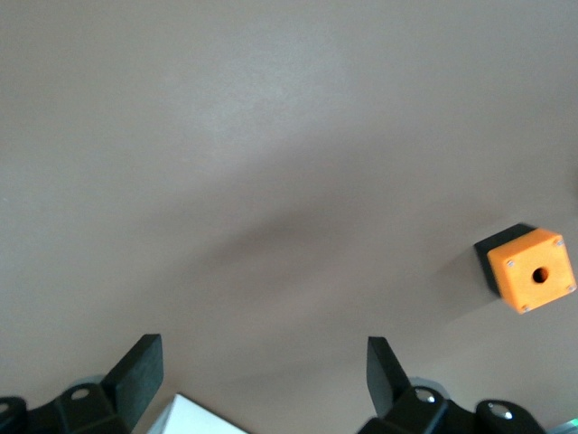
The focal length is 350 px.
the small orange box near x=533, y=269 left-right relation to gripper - Right
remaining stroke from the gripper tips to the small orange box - 0.239 metres
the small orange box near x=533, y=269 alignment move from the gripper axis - Right by 0.298 metres, down by 0.029 metres
